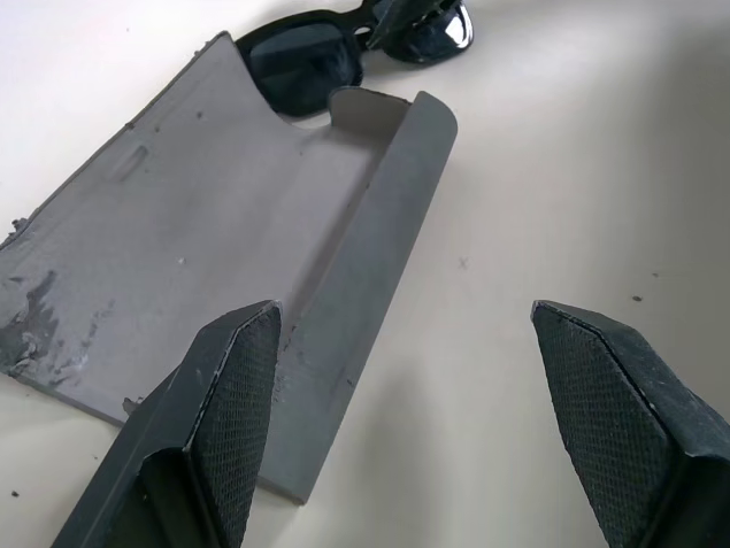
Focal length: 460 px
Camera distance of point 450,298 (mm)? I'd say 169 millimetres.
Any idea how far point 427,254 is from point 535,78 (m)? ~0.131 metres
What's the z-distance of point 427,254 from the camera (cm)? It's roughly 18.3 centimetres from the lens.
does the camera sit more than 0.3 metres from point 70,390 no
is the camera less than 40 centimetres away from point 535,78 yes
